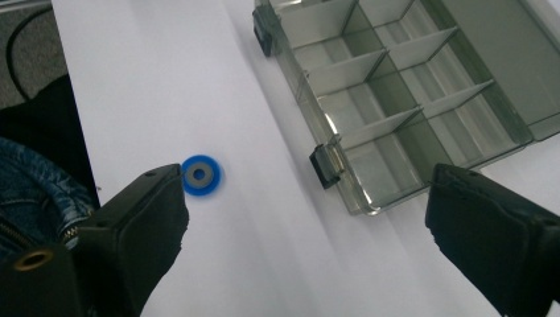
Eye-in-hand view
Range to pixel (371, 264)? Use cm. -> 20 centimeters
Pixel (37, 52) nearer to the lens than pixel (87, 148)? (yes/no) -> no
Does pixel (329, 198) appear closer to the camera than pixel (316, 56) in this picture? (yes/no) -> yes
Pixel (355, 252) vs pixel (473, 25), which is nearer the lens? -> pixel (355, 252)
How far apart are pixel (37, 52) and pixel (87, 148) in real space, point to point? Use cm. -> 108 centimeters
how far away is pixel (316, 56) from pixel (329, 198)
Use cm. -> 12 centimeters
